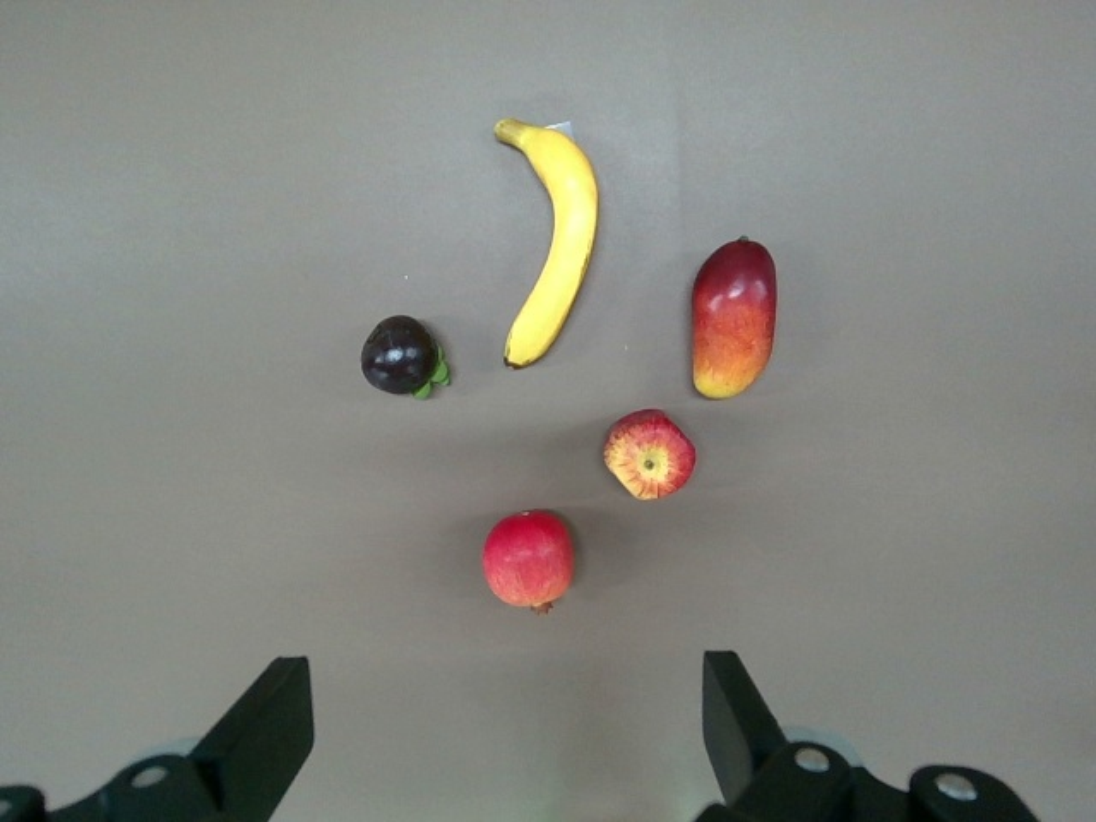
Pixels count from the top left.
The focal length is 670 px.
Prompt: If this shot were printed on clear film and looked at from the front, would the red-and-yellow mango-like fruit located at x=737, y=278 appear on the right or left of the dark round fruit located at x=401, y=350?
Response: Right.

Prompt: Which of the red-and-yellow mango-like fruit located at x=737, y=278 or the banana does not have the other one to its left, from the camera's view?
Response: The banana.

Prompt: If this photo were flipped vertically, which side of the apple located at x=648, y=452 would the dark round fruit located at x=401, y=350 appear on, left or right?
Response: Left.

Prompt: Counting pixel rows from the top of the image, which of the red-and-yellow mango-like fruit located at x=737, y=278 or the apple has the higher row index?
Response: The apple.

